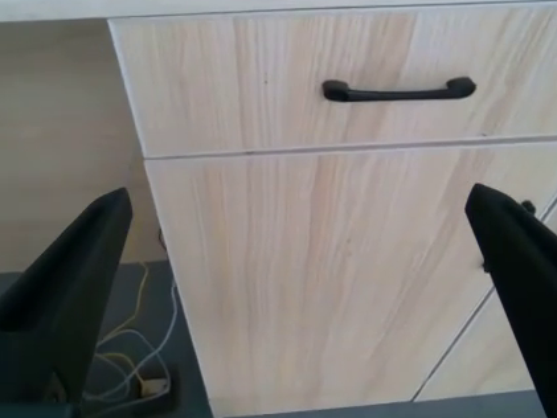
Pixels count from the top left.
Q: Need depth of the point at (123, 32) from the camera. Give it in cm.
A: Looks like 31.9 cm.
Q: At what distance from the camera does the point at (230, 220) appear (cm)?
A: It's 51.3 cm away.
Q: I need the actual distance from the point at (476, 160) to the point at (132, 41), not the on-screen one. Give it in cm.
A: Estimated: 37.5 cm.
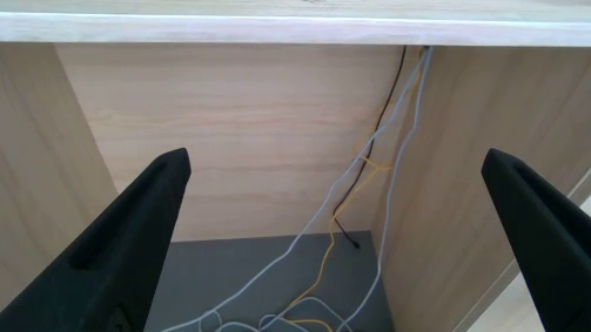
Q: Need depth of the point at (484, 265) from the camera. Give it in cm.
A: Looks like 63.8 cm.
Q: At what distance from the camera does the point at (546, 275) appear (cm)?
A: It's 9.5 cm away.
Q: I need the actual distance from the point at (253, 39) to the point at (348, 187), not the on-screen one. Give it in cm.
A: Estimated: 83.9 cm.
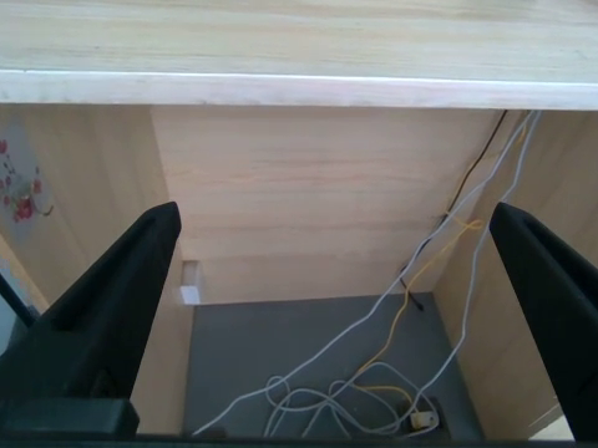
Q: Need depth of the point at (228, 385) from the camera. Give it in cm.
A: Looks like 102.5 cm.
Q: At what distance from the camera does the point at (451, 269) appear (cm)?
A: It's 112.1 cm away.
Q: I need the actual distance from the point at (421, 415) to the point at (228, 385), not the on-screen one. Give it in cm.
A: Estimated: 49.0 cm.
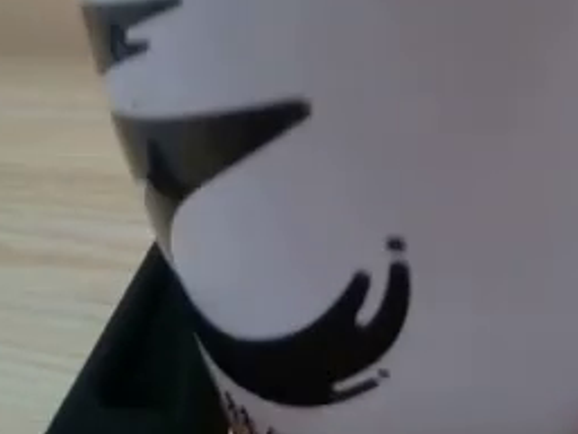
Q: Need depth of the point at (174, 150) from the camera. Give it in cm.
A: Looks like 6.5 cm.
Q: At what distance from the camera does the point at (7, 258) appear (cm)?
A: It's 26.7 cm away.
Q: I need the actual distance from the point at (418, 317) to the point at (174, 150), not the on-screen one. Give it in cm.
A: Estimated: 2.5 cm.
